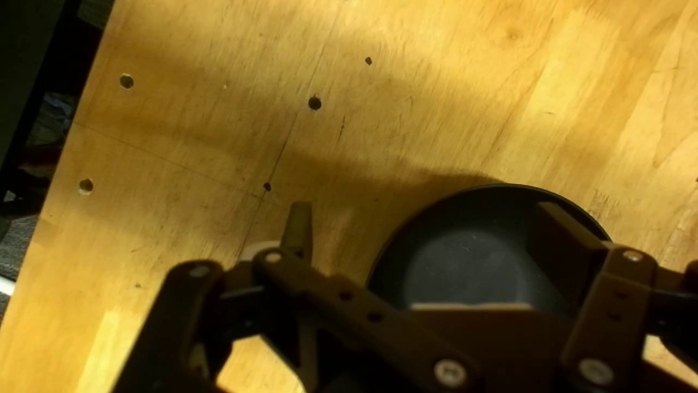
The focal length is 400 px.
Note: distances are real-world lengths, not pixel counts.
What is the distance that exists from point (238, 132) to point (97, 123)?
0.338 ft

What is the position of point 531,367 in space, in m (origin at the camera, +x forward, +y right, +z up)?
(0.078, 0.035, -0.033)

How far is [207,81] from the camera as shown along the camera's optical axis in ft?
0.977

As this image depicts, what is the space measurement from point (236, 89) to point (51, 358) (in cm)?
25.5

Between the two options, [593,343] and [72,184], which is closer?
[593,343]

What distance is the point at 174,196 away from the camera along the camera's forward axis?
1.002ft

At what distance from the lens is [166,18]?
29.2 centimetres

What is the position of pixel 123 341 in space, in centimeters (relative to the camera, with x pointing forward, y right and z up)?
(31.5, -17.9, -11.3)

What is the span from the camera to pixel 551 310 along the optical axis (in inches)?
12.59

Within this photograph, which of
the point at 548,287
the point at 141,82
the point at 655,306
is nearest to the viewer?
the point at 655,306

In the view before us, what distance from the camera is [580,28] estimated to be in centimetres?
30.8

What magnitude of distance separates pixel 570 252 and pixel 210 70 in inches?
10.49

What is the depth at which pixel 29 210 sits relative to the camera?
0.322 metres

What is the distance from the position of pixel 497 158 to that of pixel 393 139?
0.084 metres

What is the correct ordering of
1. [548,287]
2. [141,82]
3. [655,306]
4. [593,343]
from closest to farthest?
1. [593,343]
2. [655,306]
3. [141,82]
4. [548,287]

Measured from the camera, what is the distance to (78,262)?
0.307m

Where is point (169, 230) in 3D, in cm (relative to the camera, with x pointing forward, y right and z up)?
(30.8, -13.9, -2.5)

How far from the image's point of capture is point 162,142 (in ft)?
0.987

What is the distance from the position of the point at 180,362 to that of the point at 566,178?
321mm

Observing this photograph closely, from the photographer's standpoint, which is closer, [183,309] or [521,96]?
[183,309]

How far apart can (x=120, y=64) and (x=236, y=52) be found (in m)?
0.085

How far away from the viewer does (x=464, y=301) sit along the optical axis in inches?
12.85

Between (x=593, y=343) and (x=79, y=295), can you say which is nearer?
(x=593, y=343)
